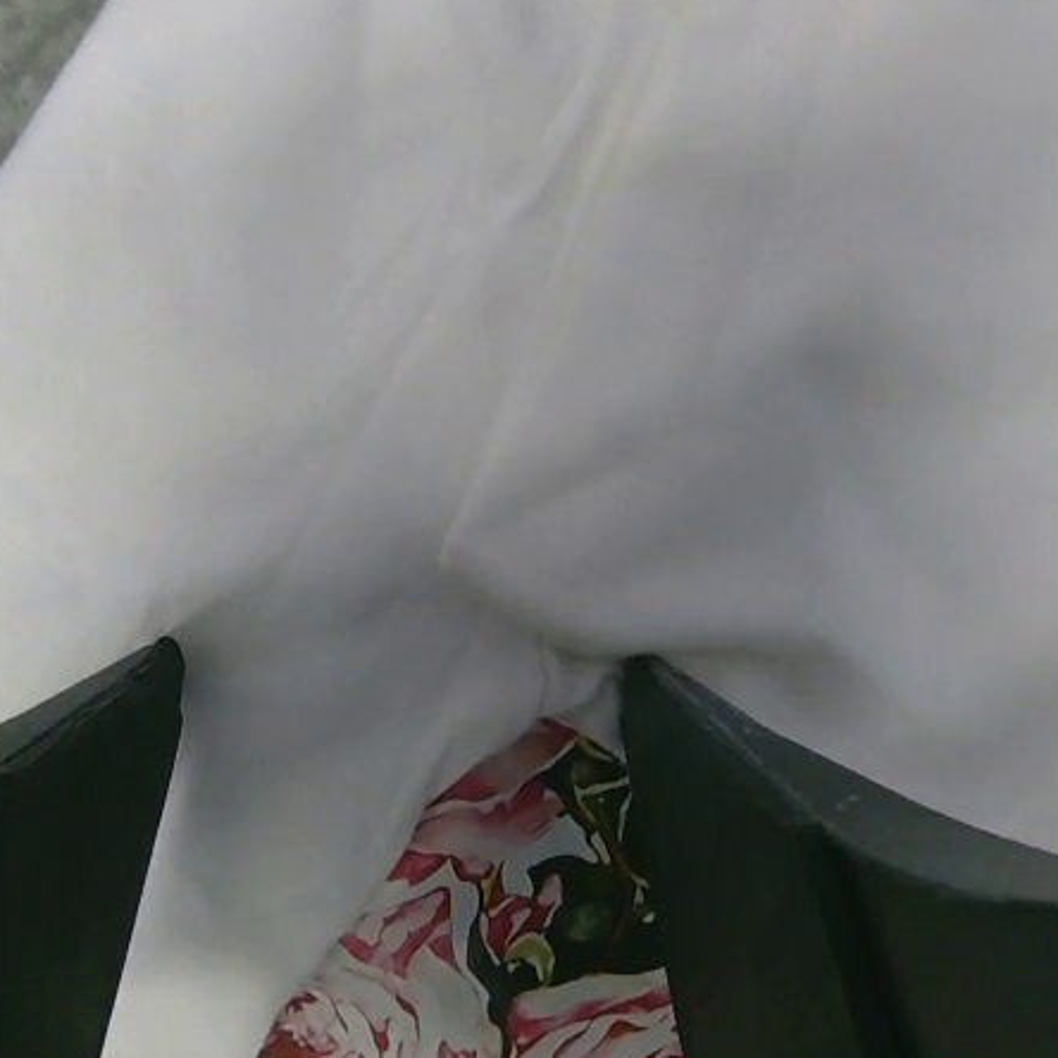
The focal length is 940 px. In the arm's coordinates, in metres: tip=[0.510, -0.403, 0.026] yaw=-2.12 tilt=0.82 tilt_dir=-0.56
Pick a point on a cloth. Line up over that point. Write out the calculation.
Cloth: at (432, 351)
Going straight down, the gripper lands at: (400, 672)
Offset right in the image: about 0.005 m
Offset up in the image: about 0.051 m
Image right, in the arm's axes = (cos(yaw), sin(yaw)) = (cos(-2.12), sin(-2.12)) = (-0.522, -0.853)
Image up, in the arm's axes = (-sin(yaw), cos(yaw)) = (0.853, -0.522)
Move = offset right * image right + offset up * image up = 0.005 * (-0.522, -0.853) + 0.051 * (0.853, -0.522) = (0.041, -0.031) m
New position = tip + move = (0.510, -0.403) + (0.041, -0.031) = (0.551, -0.434) m
Distance to move = sqrt(0.041^2 + (-0.031)^2) = 0.051 m
Lined up to begin with (within 0.02 m)? 0.051 >= 0.02, so no
